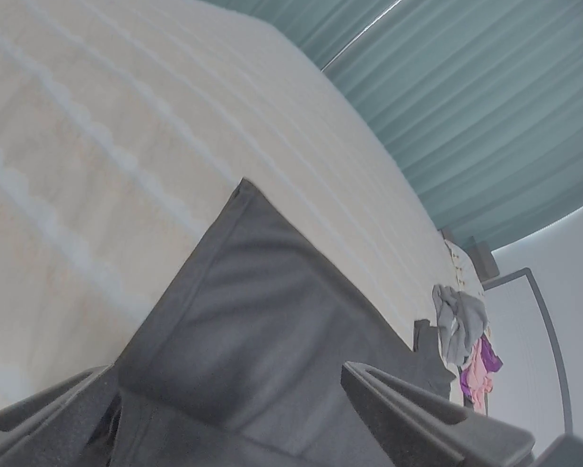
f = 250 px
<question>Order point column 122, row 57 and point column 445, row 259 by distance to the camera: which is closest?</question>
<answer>point column 122, row 57</answer>
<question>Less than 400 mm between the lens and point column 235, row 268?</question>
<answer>yes</answer>
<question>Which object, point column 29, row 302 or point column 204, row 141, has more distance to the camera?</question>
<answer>point column 204, row 141</answer>
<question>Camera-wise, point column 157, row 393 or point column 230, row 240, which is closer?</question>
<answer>point column 157, row 393</answer>
